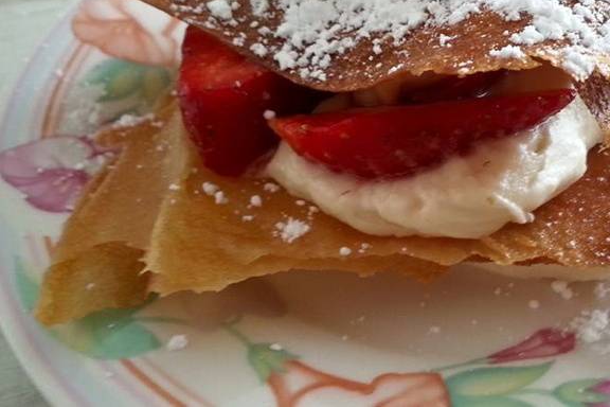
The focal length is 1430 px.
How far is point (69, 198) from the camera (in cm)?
23.0
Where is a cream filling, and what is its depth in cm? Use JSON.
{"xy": [467, 177], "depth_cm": 21.7}
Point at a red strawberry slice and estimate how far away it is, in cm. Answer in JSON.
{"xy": [411, 131], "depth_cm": 21.5}
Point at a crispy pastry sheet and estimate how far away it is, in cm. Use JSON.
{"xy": [243, 236], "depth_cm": 21.8}
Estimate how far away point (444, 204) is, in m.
0.21
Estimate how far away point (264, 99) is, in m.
0.22
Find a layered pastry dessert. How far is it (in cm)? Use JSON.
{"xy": [423, 89], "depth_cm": 22.4}
